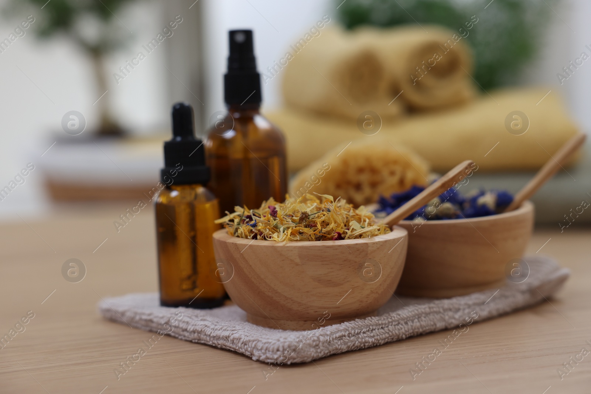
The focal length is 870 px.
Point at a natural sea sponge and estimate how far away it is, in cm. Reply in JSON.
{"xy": [363, 172], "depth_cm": 57.0}
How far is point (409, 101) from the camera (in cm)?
83.4
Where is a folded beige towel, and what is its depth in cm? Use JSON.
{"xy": [342, 333], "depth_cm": 43.9}
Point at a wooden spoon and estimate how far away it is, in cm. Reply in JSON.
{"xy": [430, 192], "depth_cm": 47.3}
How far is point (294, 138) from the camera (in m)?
0.819
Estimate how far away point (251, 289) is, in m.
0.452
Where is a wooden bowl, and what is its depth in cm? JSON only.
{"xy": [311, 278], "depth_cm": 43.9}
